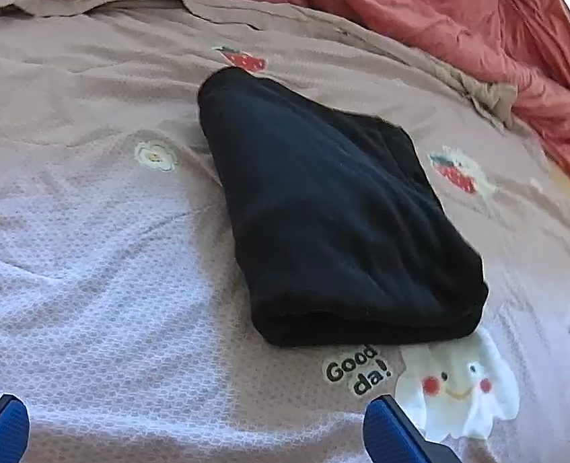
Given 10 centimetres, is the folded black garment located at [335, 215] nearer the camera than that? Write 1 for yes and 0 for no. 0
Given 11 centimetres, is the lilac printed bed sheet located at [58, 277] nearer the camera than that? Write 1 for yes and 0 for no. 0
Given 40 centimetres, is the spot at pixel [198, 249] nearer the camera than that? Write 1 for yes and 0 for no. 1
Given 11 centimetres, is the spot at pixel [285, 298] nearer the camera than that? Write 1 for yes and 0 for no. 0
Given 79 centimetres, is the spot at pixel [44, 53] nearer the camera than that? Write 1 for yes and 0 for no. 1
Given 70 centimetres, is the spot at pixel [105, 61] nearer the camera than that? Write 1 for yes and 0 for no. 1
